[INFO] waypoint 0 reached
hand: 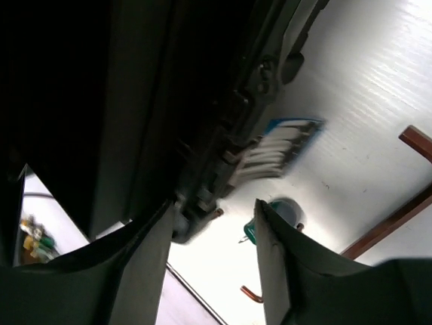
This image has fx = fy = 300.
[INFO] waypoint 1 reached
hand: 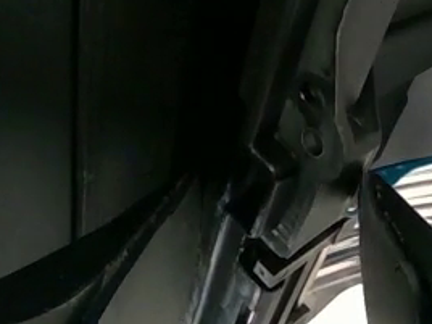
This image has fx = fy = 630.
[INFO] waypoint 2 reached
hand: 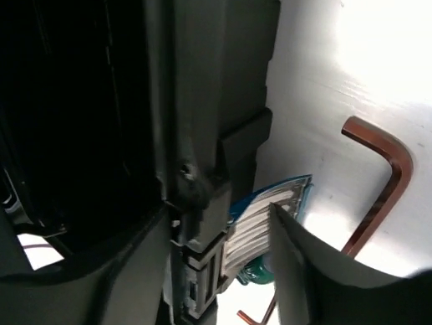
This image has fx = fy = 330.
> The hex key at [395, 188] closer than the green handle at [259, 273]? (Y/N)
Y
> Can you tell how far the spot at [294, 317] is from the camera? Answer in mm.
81
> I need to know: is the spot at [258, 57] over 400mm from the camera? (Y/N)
N
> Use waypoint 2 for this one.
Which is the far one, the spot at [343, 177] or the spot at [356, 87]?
spot at [343, 177]
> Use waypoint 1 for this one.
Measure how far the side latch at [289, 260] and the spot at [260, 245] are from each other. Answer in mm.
7
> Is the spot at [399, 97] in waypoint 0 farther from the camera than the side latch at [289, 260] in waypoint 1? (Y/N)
Y
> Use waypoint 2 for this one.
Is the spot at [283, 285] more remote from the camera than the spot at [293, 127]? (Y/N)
N
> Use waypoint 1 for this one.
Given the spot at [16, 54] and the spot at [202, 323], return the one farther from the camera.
spot at [202, 323]
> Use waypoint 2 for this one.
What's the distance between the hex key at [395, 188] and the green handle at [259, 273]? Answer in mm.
132
